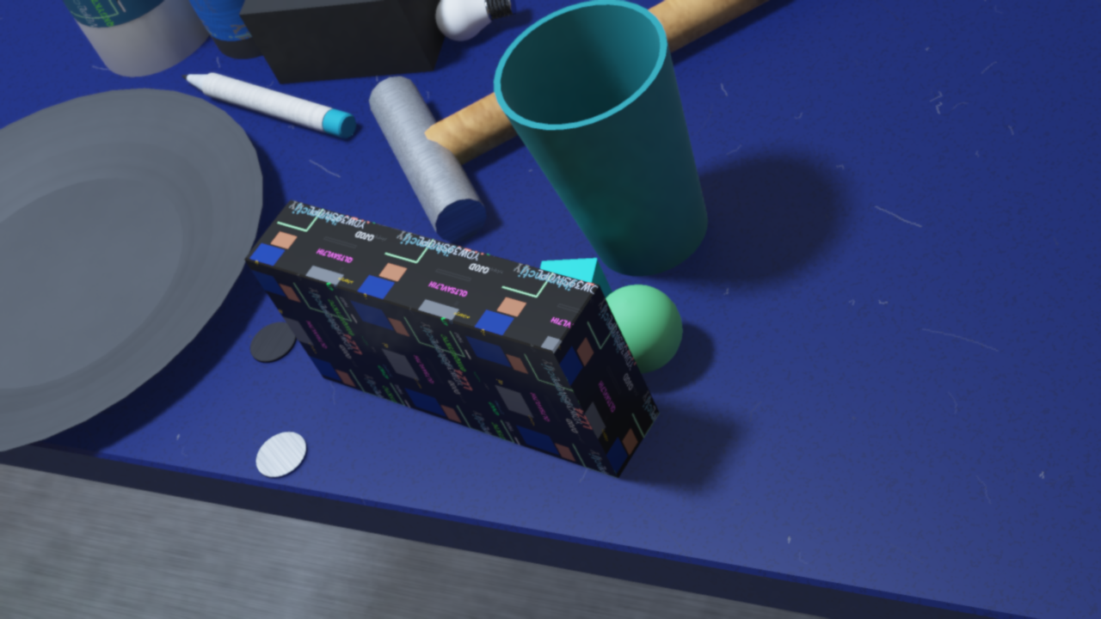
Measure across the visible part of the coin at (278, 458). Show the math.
Real size ≈ 2.5 cm
Endpoints: (263, 474), (300, 436)
Size in pixels = √((300 − 263)² + (474 − 436)²) = 53 px
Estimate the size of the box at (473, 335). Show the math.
Real size ≈ 19.2 cm
Endpoints: (245, 258), (651, 396)
Size in pixels = √((651 − 245)² + (396 − 258)²) = 429 px
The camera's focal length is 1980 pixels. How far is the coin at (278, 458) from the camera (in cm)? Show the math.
Depth = focal length × real size ÷ size in pixels = 1980 × 2.5 ÷ 53 = 93.4 cm
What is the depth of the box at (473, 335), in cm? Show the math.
Depth = focal length × real size ÷ size in pixels = 1980 × 19.2 ÷ 429 = 88.6 cm
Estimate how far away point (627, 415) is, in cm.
85.3
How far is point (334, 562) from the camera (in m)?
1.81
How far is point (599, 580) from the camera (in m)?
1.70
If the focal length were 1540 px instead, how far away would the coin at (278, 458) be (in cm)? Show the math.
Depth = focal length × real size ÷ size in pixels = 1540 × 2.5 ÷ 53 = 72.6 cm
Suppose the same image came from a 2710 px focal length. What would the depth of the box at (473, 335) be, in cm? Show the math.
Depth = focal length × real size ÷ size in pixels = 2710 × 19.2 ÷ 429 = 121.3 cm
